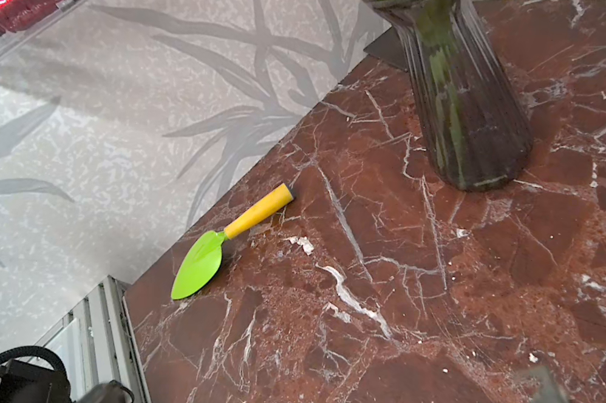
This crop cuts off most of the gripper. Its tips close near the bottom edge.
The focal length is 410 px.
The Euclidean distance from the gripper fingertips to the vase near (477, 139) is 0.332m.
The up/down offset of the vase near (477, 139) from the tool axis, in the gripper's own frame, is 0.061m down.
